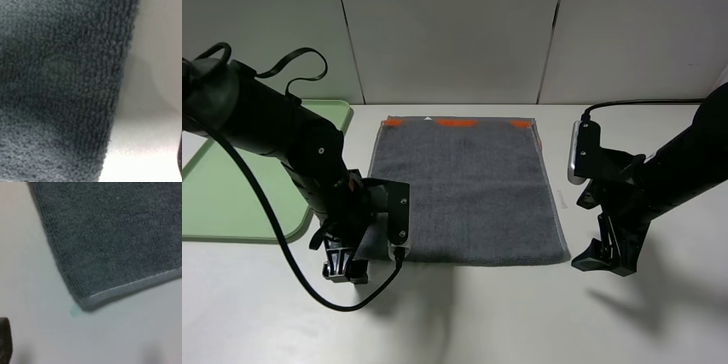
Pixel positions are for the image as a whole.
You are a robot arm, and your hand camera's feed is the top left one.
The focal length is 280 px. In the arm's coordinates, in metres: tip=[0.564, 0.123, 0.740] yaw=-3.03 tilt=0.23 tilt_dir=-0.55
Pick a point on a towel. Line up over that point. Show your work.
Towel: pixel (18, 71)
Going straight down, the gripper lands at: (61, 149)
Gap right in the picture ~ -0.016 m
Gap up in the picture ~ 0.037 m
Picture right, in the arm's axes = (cos(yaw), sin(yaw)) = (cos(-3.03), sin(-3.03)) = (-0.994, -0.111)
Picture up, in the arm's axes = (-sin(yaw), cos(yaw)) = (0.111, -0.994)
Move = gap right * picture right + gap up * picture up = -0.016 * (-0.994, -0.111) + 0.037 * (0.111, -0.994) = (0.020, -0.035) m
New position = tip + move = (0.564, 0.123) + (0.020, -0.035) = (0.584, 0.088) m
Distance to move = sqrt(0.020**2 + (-0.035)**2) = 0.040 m
Already lined up (within 0.02 m)? 0.040 >= 0.02, so no
